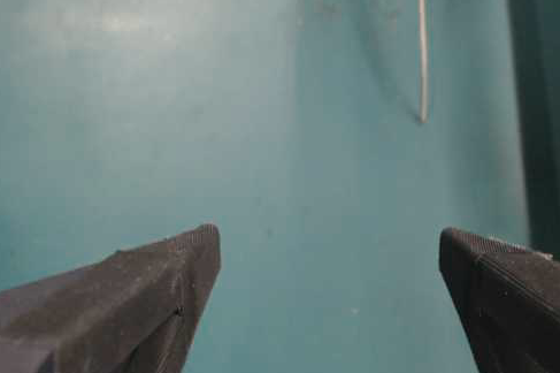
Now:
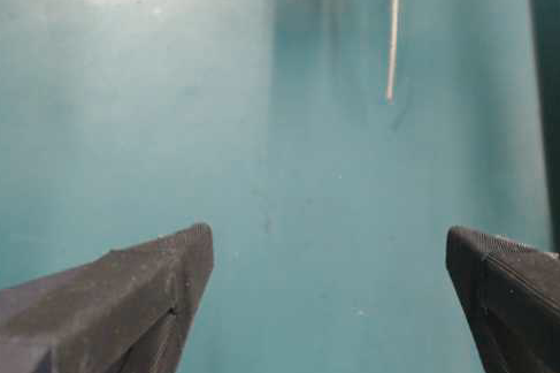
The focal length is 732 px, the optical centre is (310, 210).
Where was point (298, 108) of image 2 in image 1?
[298, 125]
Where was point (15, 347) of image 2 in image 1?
on the gripper
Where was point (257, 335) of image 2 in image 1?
[261, 330]
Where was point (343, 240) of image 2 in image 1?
[339, 243]
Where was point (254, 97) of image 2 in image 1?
[258, 114]
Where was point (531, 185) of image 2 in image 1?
[512, 194]
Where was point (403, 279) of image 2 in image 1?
[394, 278]
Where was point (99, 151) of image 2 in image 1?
[115, 163]
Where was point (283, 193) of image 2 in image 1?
[284, 202]
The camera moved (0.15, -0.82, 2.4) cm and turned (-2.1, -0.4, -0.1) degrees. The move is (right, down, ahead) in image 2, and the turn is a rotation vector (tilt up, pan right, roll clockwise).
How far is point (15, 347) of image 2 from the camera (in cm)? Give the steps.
In image 1: it moves with the camera, so can't triangulate
Depth by eye ~ 9.7 cm
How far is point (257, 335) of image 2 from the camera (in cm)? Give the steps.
In image 1: (261, 330)
Lens distortion: small
Corrected for the turn = (261, 330) rotated by (2.1, 0.4, 0.1) degrees = (266, 302)
Parallax in y = 302 - 335 = -33 px
Pixels from centre = 302 - 210 = 92 px
Depth = (focal length * move down - pixels from centre * move ahead) / parallax = (732 * (-0.82) - 92 * 2.4) / (-33) = (-600.24 - 220.8) / (-33) = -821.04 / (-33) = 24.9 cm
